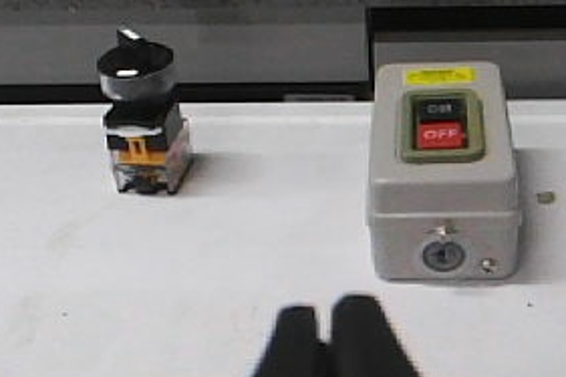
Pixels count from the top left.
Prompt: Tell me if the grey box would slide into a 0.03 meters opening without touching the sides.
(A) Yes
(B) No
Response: (B)

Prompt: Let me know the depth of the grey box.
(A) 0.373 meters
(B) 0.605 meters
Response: (A)

